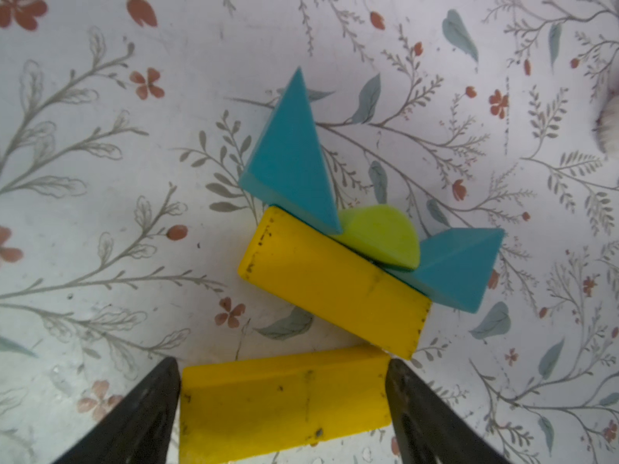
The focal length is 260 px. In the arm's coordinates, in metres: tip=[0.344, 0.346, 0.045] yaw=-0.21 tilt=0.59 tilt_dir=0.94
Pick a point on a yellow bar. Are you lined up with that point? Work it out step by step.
Yellow bar: pixel (282, 402)
Where the gripper would land: (277, 364)
Error right in the picture ~ 0.003 m
Error up in the picture ~ -0.014 m
Picture right, in the arm's axes = (cos(yaw), sin(yaw)) = (cos(-0.21), sin(-0.21)) = (0.978, -0.208)
Picture up, in the arm's axes = (-sin(yaw), cos(yaw)) = (0.208, 0.978)
Move = error right * picture right + error up * picture up = 0.003 * (0.978, -0.208) + (-0.014) * (0.208, 0.978) = (0.000, -0.014) m
Goal = tip + move = (0.344, 0.346) + (0.000, -0.014) = (0.344, 0.332) m
Length of the move = sqrt(0.000**2 + (-0.014)**2) = 0.014 m
Lined up (within 0.02 m)? 0.014 < 0.02, so yes
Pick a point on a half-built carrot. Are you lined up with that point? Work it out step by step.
Half-built carrot: pixel (332, 280)
Where the gripper would land: (277, 364)
Error right in the picture ~ 0.024 m
Error up in the picture ~ 0.032 m
Picture right, in the arm's axes = (cos(yaw), sin(yaw)) = (cos(-0.21), sin(-0.21)) = (0.978, -0.208)
Picture up, in the arm's axes = (-sin(yaw), cos(yaw)) = (0.208, 0.978)
Move = error right * picture right + error up * picture up = 0.024 * (0.978, -0.208) + 0.032 * (0.208, 0.978) = (0.030, 0.026) m
Goal = tip + move = (0.344, 0.346) + (0.030, 0.026) = (0.374, 0.372) m
Length of the move = sqrt(0.030**2 + 0.026**2) = 0.040 m
Lined up (within 0.02 m)? 0.040 >= 0.02, so no
